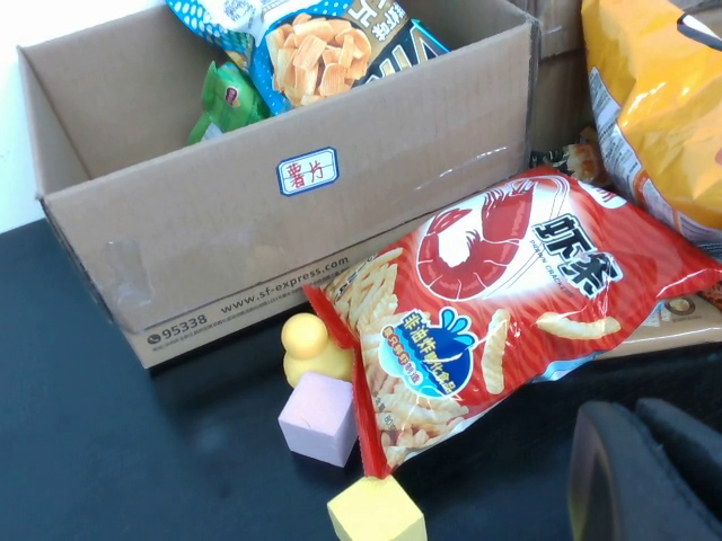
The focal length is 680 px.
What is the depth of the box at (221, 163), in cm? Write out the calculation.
Real size ≈ 30.4 cm
Edge pixels: (50, 218), (531, 66)
Size in pixels = sqrt((531 - 50)^2 + (218 - 66)^2) = 504 px
Depth = focal length * real size / size in pixels = 680 * 30.4 / 504 = 41.0 cm
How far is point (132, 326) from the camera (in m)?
0.435
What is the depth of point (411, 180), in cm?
45.6
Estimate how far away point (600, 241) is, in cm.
38.1
